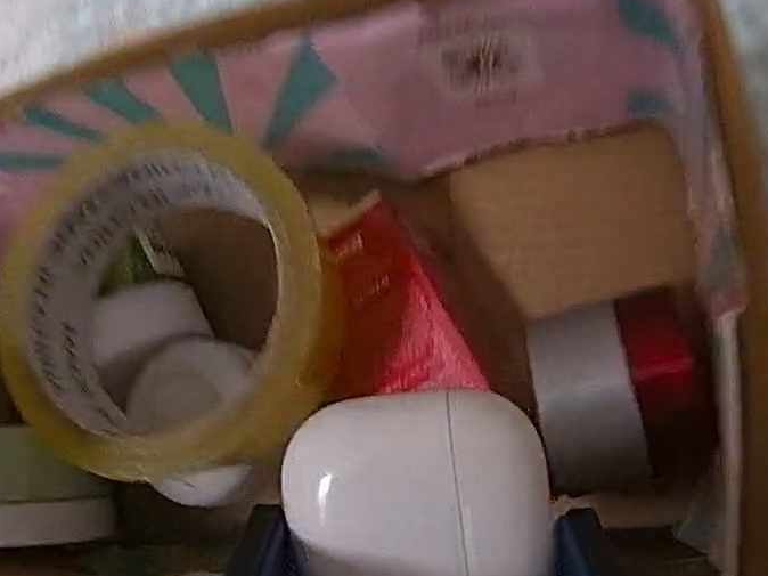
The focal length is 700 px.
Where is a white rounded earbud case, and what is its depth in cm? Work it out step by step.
Pixel: (419, 473)
Endpoints: (299, 574), (552, 540)
Size in pixels = √((552 − 299)² + (574 − 540)²) = 255 px
Physical size ≈ 4.1 cm
Distance from the camera = focal length × physical size ÷ size in pixels = 700 × 4.1 ÷ 255 = 11.3 cm
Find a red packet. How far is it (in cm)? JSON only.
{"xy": [406, 314], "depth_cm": 19.6}
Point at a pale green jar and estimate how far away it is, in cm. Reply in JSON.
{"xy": [24, 485], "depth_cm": 22.4}
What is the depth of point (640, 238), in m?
0.21
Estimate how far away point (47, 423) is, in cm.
16.1
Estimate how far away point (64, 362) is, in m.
0.18
